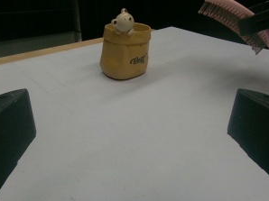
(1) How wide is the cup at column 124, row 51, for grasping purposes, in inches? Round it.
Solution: The cup at column 124, row 51: about 3 in.
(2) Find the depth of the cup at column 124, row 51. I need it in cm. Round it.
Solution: The cup at column 124, row 51 sits about 30 cm away.
